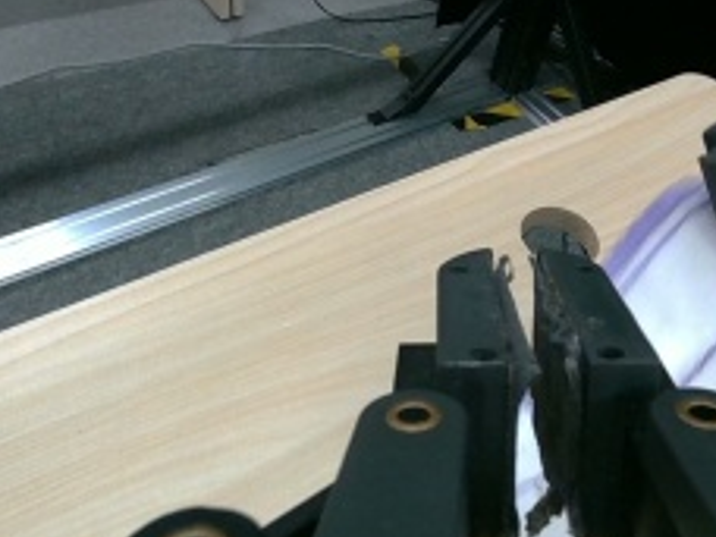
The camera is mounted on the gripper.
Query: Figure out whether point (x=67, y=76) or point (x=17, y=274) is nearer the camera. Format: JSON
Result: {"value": "point (x=17, y=274)"}
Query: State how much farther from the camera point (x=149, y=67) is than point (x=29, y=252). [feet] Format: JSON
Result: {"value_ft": 1.1}
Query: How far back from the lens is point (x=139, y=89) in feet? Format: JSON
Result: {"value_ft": 4.6}
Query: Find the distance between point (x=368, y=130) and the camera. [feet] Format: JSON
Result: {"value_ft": 4.5}
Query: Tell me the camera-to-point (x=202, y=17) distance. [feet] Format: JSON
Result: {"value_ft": 5.2}
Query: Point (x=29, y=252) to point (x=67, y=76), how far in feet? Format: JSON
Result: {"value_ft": 1.5}
